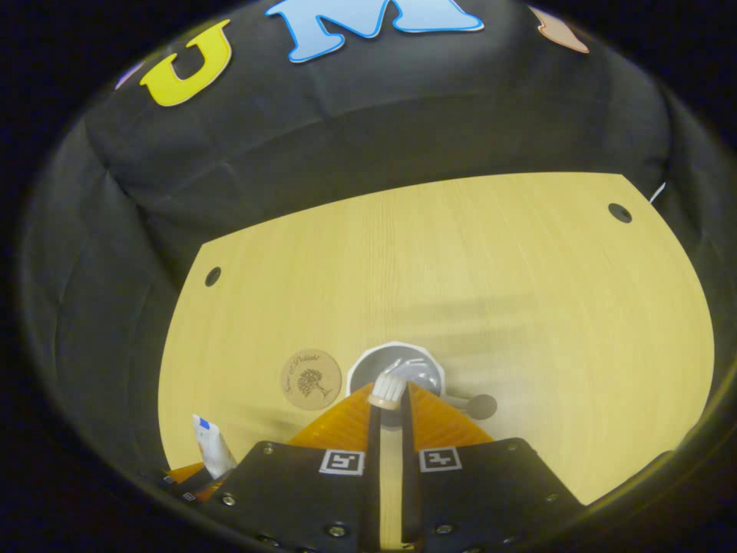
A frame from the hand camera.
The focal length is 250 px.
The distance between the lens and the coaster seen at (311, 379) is 232 mm.
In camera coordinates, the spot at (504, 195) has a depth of 331 mm.
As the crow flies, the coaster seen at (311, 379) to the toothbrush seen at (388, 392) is 147 mm.
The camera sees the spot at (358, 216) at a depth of 381 mm.
